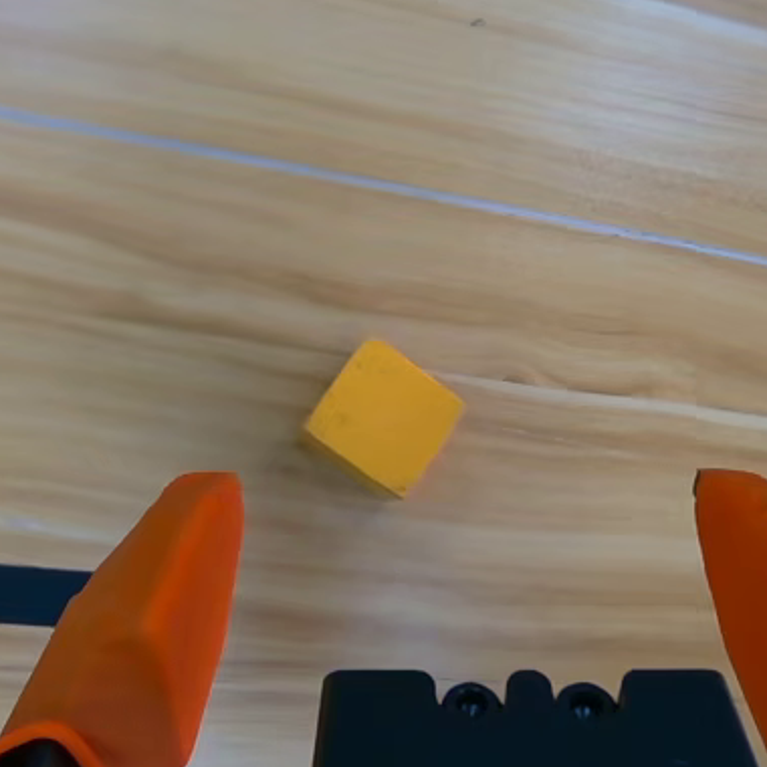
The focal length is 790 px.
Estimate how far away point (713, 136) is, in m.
0.330
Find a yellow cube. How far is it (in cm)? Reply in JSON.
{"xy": [382, 422], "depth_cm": 25.6}
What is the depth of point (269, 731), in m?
0.281
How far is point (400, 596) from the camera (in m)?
0.293
